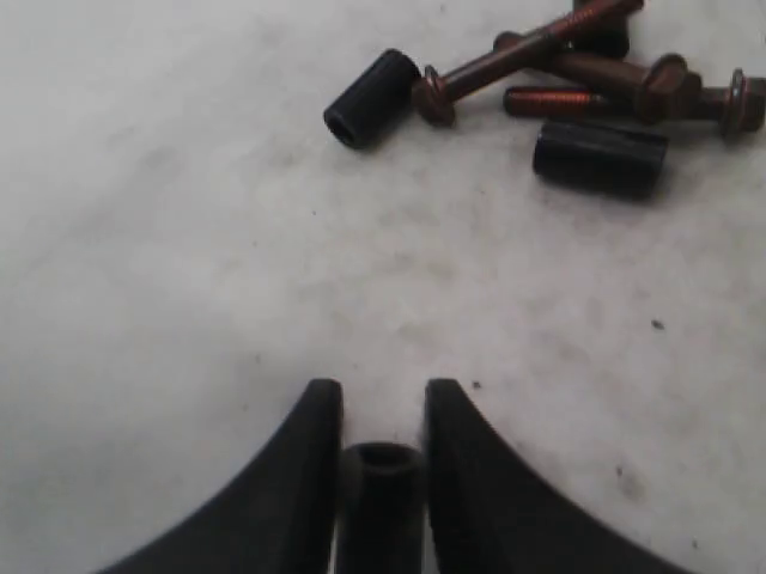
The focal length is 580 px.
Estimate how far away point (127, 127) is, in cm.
23.7
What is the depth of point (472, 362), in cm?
15.7
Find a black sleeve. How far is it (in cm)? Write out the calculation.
Location: (381, 484)
Endpoints: (339, 507), (424, 510)
Size in the image = √((424 − 339)² + (510 − 507)²) = 85 px
Real size ≈ 1.5 cm
Distance from the camera = focal length × real size / size in the image = 580 × 1.5 / 85 = 10.2 cm
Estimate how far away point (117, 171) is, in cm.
22.5
